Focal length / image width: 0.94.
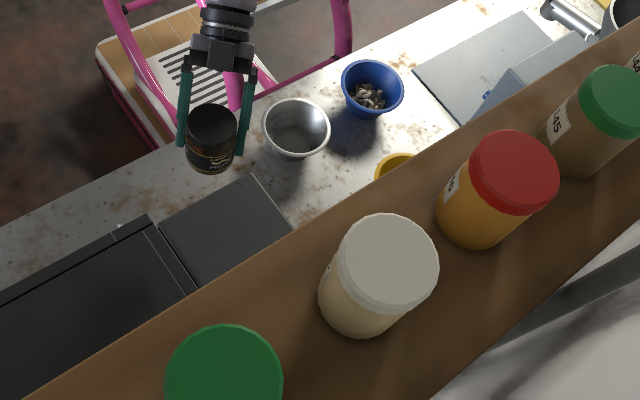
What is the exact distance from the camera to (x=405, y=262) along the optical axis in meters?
0.313

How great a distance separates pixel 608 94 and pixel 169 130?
5.677 feet

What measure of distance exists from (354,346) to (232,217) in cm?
61.0

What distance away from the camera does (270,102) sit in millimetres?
1394

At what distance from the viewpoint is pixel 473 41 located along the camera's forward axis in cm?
159.1

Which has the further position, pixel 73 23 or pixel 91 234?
pixel 73 23

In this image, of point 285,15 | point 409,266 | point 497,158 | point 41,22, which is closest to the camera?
point 409,266

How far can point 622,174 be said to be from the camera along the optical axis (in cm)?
45.8

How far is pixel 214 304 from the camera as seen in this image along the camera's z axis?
35.5 cm

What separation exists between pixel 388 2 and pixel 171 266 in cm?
218.1

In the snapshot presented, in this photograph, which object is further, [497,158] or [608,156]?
[608,156]

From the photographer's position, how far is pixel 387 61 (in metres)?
1.517

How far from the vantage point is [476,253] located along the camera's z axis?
0.404m

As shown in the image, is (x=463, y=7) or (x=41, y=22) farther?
(x=41, y=22)

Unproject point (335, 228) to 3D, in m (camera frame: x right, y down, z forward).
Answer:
(0.010, 0.019, 0.392)

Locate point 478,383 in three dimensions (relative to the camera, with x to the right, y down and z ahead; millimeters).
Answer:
(128, 148, 484)

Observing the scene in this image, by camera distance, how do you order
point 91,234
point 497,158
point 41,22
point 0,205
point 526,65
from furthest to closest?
point 41,22 > point 0,205 > point 526,65 > point 91,234 > point 497,158

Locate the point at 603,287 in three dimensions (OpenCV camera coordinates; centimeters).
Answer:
(18.0, 5.5, 38.1)

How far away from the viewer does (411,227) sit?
1.058ft

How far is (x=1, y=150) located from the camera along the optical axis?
208.4cm

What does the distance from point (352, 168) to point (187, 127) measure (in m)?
0.634

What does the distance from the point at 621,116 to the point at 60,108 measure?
2160 millimetres

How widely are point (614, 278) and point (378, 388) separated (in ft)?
0.525
